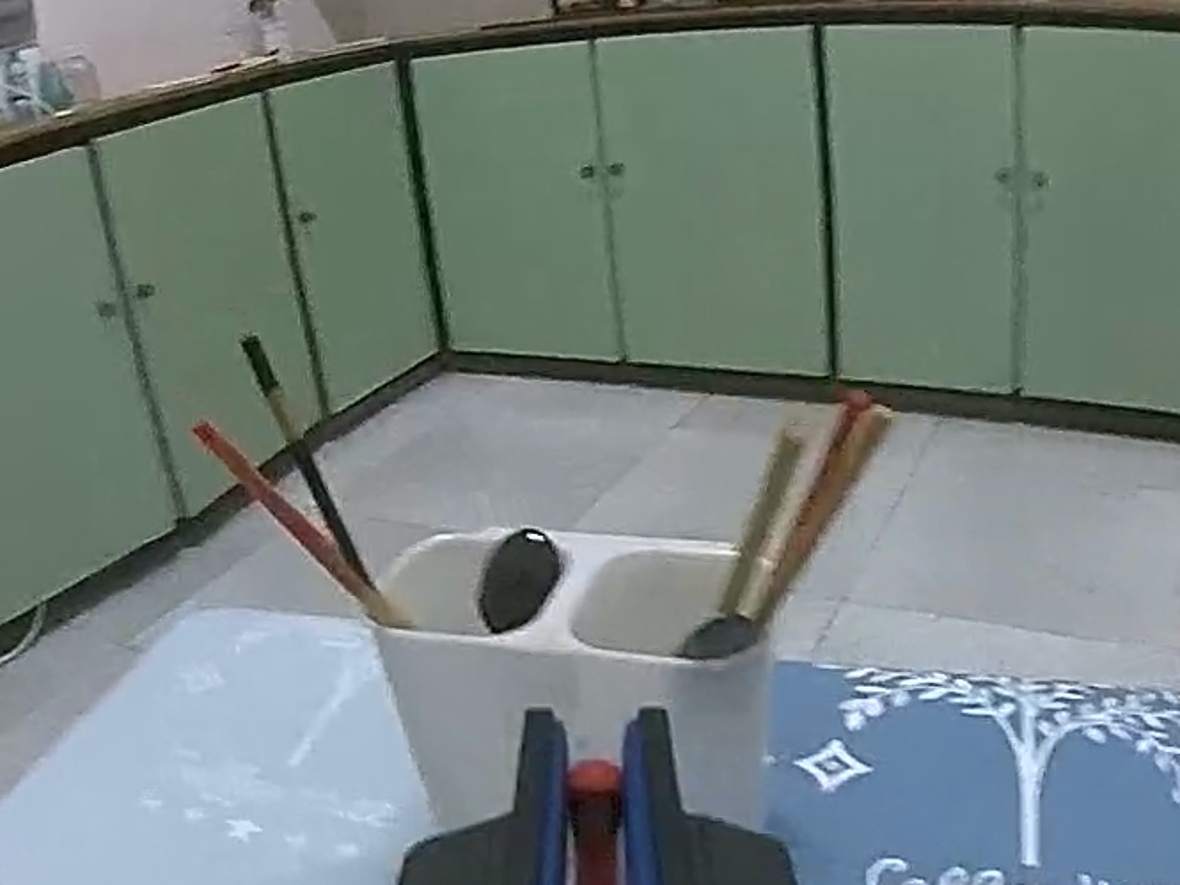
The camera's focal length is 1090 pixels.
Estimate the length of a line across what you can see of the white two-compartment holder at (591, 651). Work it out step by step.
Physical size ≈ 14.4 cm
Edges: (387, 679), (771, 677)
Apparent size = √((771 - 387)² + (679 - 677)²) = 384 px
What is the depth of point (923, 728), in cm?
48.7
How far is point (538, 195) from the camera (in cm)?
226.1
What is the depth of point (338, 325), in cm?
221.3
